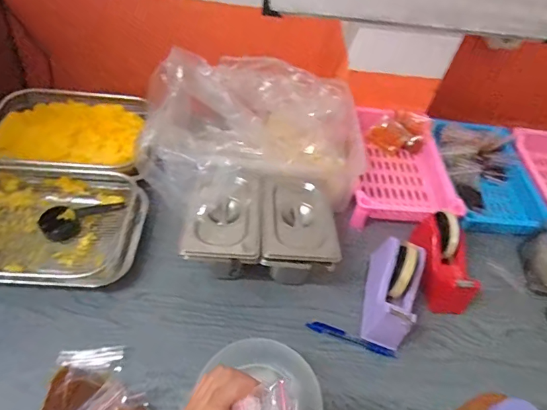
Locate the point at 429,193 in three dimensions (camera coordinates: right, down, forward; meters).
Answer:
(0.309, -0.023, 0.810)

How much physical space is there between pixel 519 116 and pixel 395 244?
76.8 centimetres

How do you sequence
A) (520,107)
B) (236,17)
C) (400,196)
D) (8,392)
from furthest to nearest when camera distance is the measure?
(236,17) → (520,107) → (400,196) → (8,392)

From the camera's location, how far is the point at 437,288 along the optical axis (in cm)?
63.6

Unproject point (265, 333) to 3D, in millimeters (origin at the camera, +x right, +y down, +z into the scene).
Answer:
(-12, 192, 615)

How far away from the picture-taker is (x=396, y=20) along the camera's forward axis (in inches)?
29.65

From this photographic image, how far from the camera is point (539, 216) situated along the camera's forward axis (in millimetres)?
797

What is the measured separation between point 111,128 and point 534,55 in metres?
1.114

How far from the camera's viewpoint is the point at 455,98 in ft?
3.899

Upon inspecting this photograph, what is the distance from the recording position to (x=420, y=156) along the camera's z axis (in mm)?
898

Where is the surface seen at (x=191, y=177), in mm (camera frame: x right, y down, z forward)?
(-129, -43, 641)

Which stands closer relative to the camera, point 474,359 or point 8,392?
point 8,392

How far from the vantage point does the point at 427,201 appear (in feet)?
2.636

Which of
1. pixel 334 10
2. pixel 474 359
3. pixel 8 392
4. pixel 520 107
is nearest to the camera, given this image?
pixel 8 392

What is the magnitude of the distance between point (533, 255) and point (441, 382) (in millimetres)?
305

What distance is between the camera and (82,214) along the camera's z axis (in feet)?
2.301

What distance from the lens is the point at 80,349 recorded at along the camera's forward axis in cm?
56.8

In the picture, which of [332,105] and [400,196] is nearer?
[332,105]

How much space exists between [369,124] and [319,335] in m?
0.499

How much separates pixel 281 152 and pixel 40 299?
0.443 meters

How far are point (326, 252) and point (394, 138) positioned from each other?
0.430 meters

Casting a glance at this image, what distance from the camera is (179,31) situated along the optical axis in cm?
137.2

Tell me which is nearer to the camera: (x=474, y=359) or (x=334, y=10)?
(x=474, y=359)
